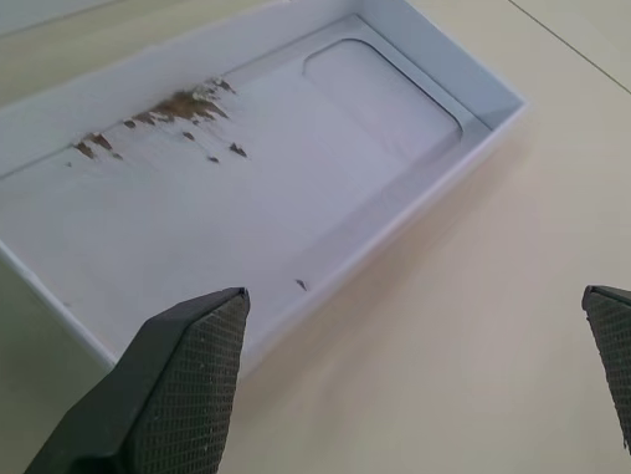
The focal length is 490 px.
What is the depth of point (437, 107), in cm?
25.5
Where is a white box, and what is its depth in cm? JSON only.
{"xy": [358, 112], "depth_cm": 23.6}
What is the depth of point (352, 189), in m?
0.210
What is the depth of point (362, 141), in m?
0.226
